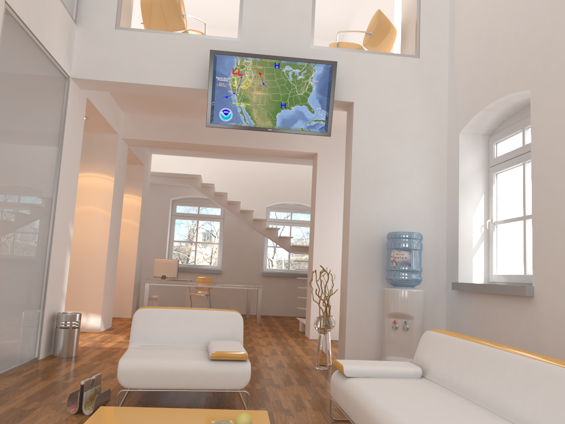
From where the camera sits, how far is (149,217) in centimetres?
1154

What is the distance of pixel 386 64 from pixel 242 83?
173 centimetres

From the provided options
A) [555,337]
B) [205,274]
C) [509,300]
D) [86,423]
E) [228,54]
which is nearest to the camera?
[86,423]

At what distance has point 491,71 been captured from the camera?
4750 mm

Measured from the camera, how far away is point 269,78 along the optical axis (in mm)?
5341

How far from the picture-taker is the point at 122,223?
377 inches

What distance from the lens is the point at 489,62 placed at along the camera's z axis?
4807 millimetres

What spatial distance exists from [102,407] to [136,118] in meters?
5.74

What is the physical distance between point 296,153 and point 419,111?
2815 millimetres

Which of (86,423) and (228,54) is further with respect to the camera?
(228,54)

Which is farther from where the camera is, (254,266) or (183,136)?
(254,266)

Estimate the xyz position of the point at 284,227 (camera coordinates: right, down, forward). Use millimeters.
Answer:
(55, 432, 13946)

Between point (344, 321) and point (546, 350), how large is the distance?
2.19 m

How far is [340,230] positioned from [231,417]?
532 centimetres

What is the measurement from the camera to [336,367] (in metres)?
3.31

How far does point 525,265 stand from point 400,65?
8.73 feet

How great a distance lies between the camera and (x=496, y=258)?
202 inches

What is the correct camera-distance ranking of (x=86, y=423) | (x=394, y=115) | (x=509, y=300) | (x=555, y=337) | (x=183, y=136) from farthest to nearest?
1. (x=183, y=136)
2. (x=394, y=115)
3. (x=509, y=300)
4. (x=555, y=337)
5. (x=86, y=423)

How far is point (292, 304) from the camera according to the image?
38.1 ft

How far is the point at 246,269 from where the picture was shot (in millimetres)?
11615

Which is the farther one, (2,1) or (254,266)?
(254,266)

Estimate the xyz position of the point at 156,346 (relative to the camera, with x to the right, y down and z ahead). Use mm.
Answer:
(-999, 1073, 3893)

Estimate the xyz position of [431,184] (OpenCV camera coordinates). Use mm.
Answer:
(1701, -319, 5598)
